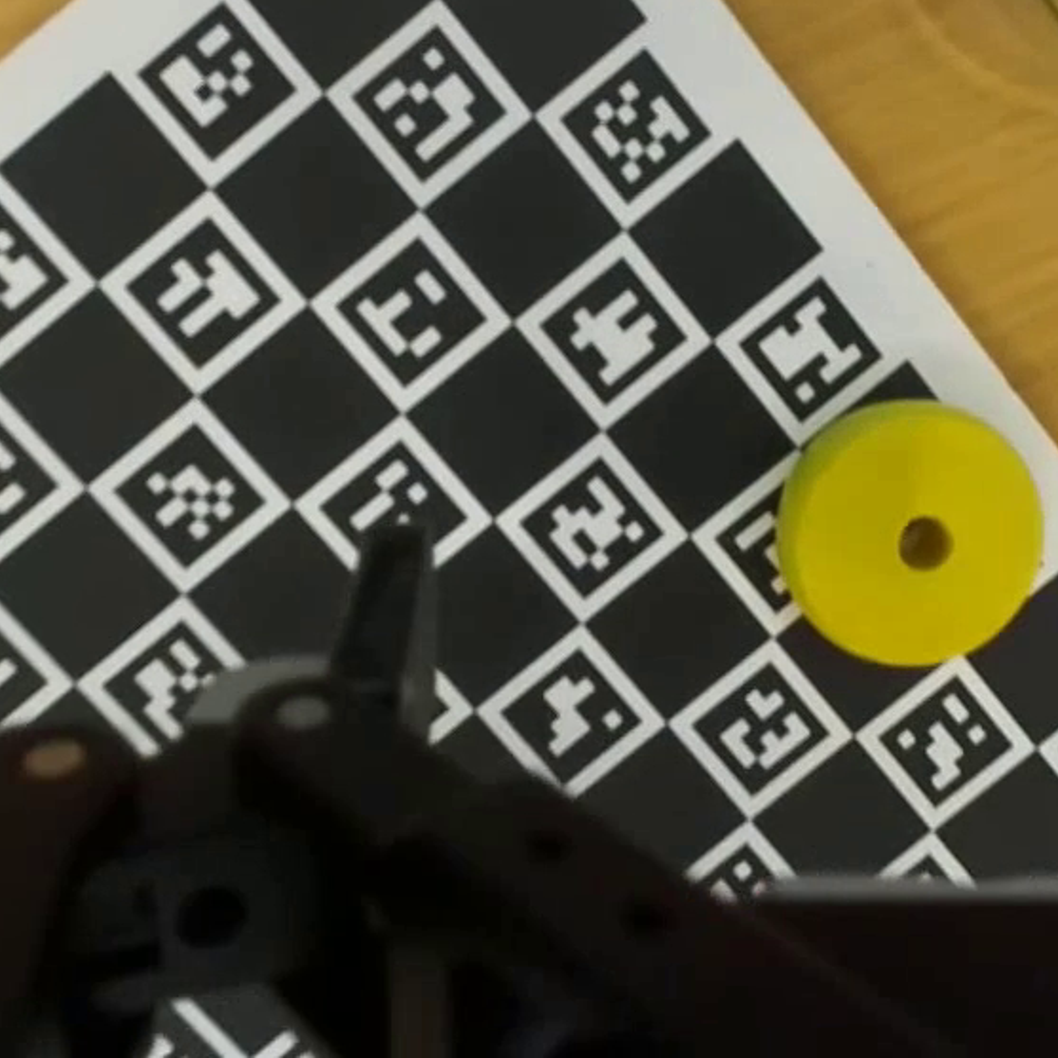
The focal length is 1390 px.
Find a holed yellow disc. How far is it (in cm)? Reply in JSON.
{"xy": [910, 504], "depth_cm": 19.1}
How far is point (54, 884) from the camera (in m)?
0.093
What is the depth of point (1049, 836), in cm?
21.1
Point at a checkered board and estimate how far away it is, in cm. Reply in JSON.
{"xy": [386, 234], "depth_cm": 19.0}
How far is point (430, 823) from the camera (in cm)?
9.3
